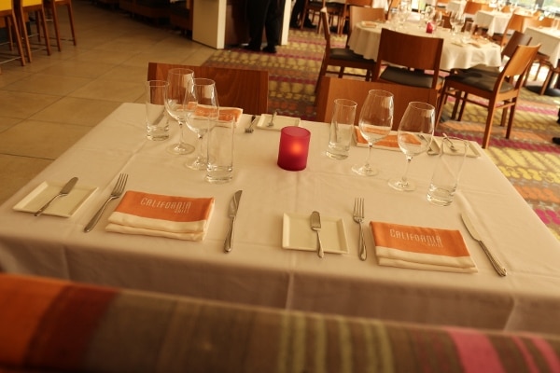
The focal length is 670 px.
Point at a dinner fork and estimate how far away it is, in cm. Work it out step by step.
Location: (359, 221)
Endpoints: (357, 198), (363, 259)
Size in pixels = √((363 - 357)² + (259 - 198)²) = 61 px
Actual size ≈ 13.6 cm
Distance from the camera = focal length · actual size / size in pixels = 670 · 13.6 / 61 = 149.4 cm
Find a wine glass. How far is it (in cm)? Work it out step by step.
Location: (203, 116)
Endpoints: (198, 169), (204, 78)
Size in pixels = √((204 - 198)² + (169 - 78)²) = 91 px
Actual size ≈ 22.7 cm
Distance from the camera = focal length · actual size / size in pixels = 670 · 22.7 / 91 = 167.1 cm
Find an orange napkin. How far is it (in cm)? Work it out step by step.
Location: (161, 215)
Endpoints: (111, 214), (209, 217)
Size in pixels = √((209 - 111)² + (217 - 214)²) = 98 px
Actual size ≈ 20.1 cm
Distance from the camera = focal length · actual size / size in pixels = 670 · 20.1 / 98 = 137.4 cm
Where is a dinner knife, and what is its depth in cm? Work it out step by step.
Location: (231, 220)
Endpoints: (227, 252), (238, 190)
Size in pixels = √((238 - 227)² + (252 - 190)²) = 63 px
Actual size ≈ 13.4 cm
Distance from the camera = focal length · actual size / size in pixels = 670 · 13.4 / 63 = 142.5 cm
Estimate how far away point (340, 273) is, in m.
1.273
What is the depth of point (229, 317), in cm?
84.8
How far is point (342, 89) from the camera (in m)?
2.274
